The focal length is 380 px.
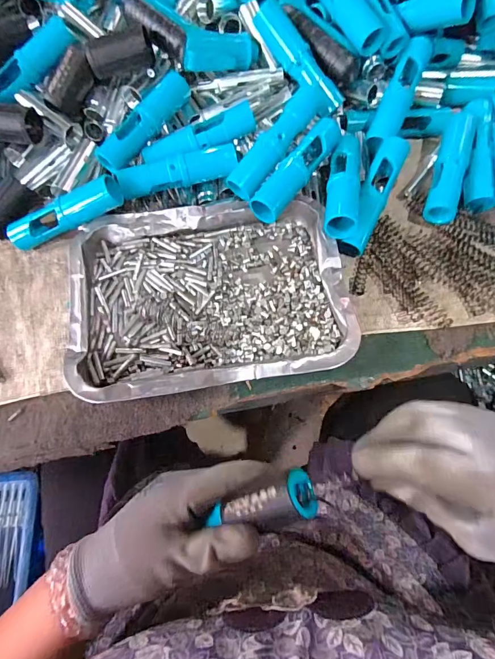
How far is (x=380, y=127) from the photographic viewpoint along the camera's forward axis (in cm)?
39.7

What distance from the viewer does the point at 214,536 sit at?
0.816ft

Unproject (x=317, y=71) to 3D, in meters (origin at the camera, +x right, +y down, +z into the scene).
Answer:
(0.074, -0.273, 0.405)

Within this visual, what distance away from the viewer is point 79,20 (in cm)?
40.4

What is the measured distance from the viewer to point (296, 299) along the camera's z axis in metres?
0.366

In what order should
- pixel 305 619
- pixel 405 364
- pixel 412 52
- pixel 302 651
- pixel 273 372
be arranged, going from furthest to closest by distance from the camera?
pixel 412 52, pixel 405 364, pixel 273 372, pixel 305 619, pixel 302 651

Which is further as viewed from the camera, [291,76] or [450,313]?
[291,76]

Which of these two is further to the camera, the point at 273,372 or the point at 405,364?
the point at 405,364

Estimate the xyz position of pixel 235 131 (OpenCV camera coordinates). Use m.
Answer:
(-0.012, -0.203, 0.392)

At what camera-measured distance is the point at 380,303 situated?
0.376 meters

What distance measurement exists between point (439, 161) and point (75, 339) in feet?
1.319

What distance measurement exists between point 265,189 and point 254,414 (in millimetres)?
629

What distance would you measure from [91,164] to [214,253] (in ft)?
0.542

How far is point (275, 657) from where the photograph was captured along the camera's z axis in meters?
0.217

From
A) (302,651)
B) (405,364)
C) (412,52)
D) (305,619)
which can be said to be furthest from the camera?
(412,52)

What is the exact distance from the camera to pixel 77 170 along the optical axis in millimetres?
396

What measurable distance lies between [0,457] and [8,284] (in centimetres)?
17.0

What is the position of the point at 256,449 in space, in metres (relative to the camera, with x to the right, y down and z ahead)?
(0.020, 0.278, 0.887)

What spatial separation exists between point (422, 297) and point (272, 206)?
0.539 ft

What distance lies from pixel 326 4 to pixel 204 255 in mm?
303

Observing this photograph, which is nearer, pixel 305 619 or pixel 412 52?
pixel 305 619

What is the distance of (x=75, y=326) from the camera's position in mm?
346

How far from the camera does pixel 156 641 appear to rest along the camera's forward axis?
236mm
